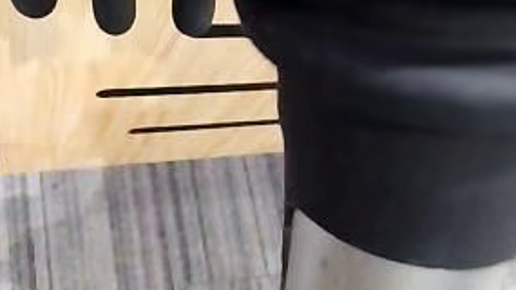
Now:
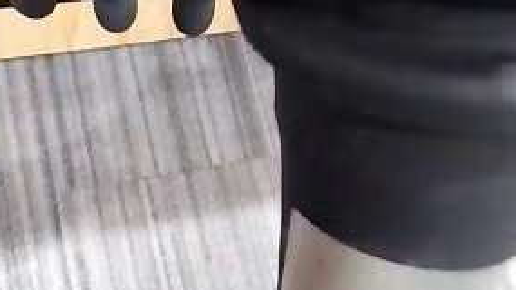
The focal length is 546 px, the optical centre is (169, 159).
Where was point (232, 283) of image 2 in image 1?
out of view
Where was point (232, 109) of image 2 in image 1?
hidden
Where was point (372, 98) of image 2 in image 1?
on the gripper
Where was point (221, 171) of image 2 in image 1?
hidden
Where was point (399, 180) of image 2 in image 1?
on the gripper
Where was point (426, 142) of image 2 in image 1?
on the gripper
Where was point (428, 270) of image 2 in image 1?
on the gripper
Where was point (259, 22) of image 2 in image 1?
on the gripper
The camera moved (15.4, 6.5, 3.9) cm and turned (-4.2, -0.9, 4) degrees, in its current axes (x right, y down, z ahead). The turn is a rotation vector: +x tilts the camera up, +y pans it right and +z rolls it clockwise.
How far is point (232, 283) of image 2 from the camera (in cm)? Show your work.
Same point in image 1: out of view, so can't triangulate
Estimated depth ≈ 63.2 cm
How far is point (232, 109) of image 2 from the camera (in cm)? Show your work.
Same point in image 1: hidden, so can't triangulate
Estimated depth ≈ 68.2 cm
